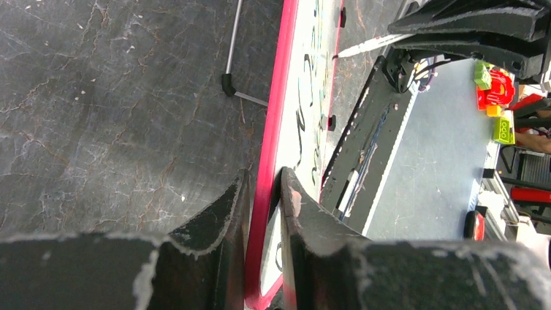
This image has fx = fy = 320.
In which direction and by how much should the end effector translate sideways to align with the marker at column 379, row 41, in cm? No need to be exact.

12 cm to the right

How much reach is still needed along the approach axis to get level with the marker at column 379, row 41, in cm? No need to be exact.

19 cm

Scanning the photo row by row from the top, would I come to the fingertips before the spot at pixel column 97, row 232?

yes

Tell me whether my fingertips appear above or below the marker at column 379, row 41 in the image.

below

